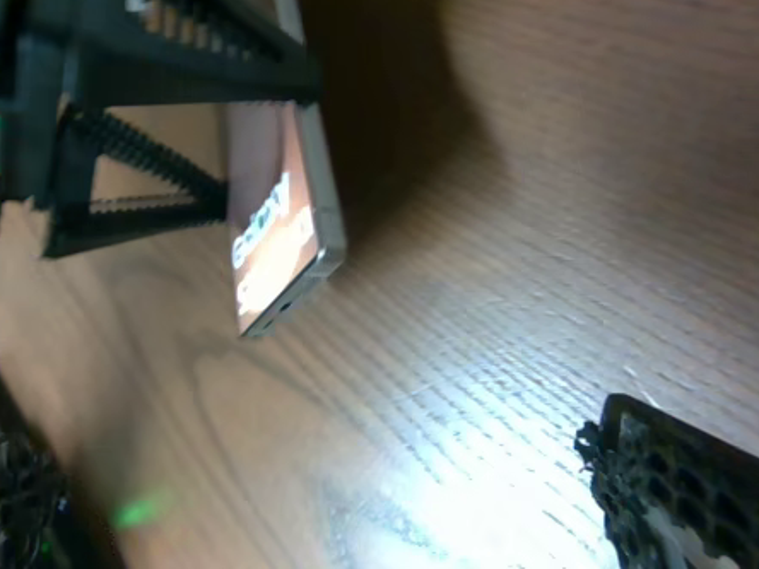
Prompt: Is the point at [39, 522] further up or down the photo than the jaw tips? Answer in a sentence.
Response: The point at [39, 522] is further down in the photo.

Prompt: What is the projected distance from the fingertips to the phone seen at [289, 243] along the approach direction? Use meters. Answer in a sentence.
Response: Counting only the direction the gripper points, the phone seen at [289, 243] is ahead of the jaw tips by 0.087 m.

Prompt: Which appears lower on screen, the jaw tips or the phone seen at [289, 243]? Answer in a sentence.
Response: The jaw tips are lower in the image.

